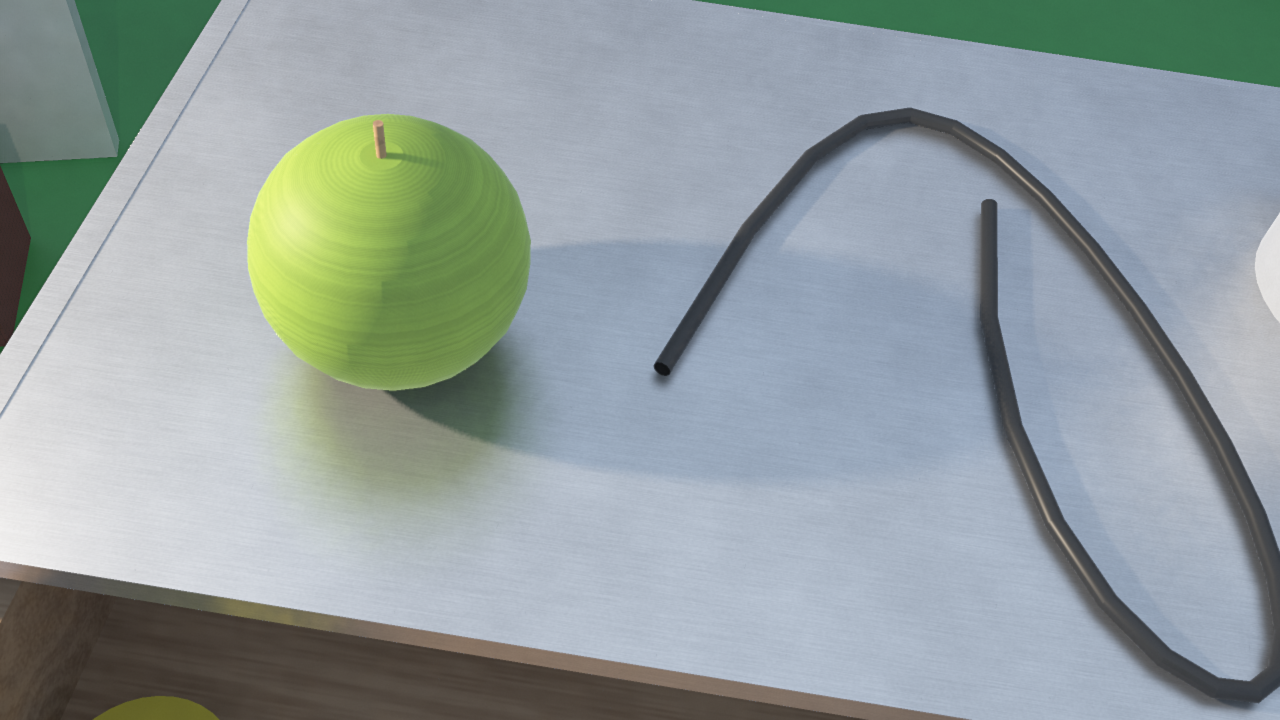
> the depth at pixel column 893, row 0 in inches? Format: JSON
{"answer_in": 102.8}
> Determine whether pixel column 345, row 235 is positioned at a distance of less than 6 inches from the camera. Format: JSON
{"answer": false}
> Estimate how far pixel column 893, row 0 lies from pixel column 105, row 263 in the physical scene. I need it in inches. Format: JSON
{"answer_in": 97.0}
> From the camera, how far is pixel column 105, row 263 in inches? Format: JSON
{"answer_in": 14.5}
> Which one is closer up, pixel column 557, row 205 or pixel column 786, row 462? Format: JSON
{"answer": "pixel column 786, row 462"}
